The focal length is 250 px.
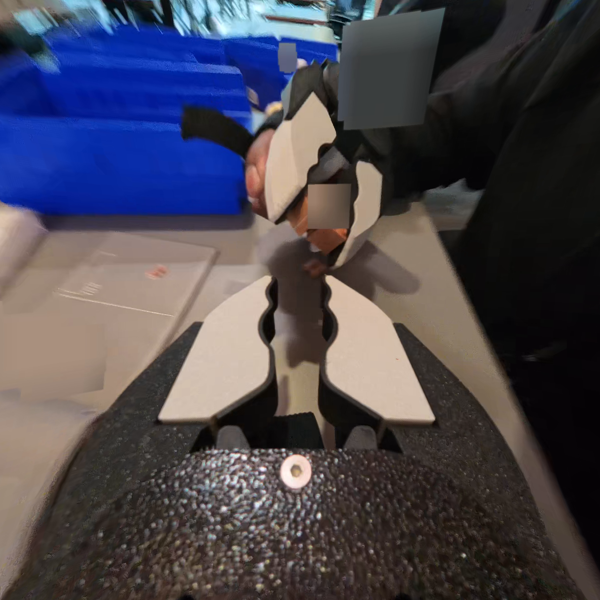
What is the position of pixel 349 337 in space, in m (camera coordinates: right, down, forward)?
(0.017, 0.013, 0.087)

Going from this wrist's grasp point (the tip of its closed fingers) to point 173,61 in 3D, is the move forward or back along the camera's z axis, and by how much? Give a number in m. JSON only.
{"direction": "forward", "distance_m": 0.333}

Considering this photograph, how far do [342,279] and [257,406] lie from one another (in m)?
0.215

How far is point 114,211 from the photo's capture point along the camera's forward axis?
30.9cm

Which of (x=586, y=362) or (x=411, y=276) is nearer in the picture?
(x=586, y=362)

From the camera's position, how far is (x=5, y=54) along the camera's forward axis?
1.517 m

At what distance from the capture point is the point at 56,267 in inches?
10.12

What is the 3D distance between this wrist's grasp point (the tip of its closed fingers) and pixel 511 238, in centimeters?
24.8

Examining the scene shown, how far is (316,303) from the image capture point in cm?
25.0

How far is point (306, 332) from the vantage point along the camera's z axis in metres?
0.230

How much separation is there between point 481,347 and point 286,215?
21.8cm

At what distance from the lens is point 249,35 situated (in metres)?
0.703

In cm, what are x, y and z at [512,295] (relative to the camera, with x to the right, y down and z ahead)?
(21.5, -0.4, 25.4)

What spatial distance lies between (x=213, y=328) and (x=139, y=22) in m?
4.836

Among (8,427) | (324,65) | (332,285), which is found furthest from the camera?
(324,65)

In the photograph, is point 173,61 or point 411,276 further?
point 173,61

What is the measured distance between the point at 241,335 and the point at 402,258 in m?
0.260

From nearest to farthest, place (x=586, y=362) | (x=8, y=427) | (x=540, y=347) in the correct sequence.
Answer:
(x=8, y=427)
(x=586, y=362)
(x=540, y=347)

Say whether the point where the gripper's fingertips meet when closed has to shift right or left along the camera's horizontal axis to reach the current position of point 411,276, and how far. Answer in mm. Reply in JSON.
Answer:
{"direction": "right", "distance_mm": 125}

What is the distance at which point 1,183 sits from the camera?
0.267 metres

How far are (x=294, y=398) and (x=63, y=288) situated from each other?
243 mm

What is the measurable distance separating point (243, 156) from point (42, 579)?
194mm

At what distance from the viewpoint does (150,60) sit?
47.8 cm

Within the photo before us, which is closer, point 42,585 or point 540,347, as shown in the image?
point 42,585

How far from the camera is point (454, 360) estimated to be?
220 millimetres

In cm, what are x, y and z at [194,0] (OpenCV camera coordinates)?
(-153.1, -435.5, 366.4)

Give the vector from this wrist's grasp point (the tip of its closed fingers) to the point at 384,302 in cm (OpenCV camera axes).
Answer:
(8.6, 1.4, 11.3)
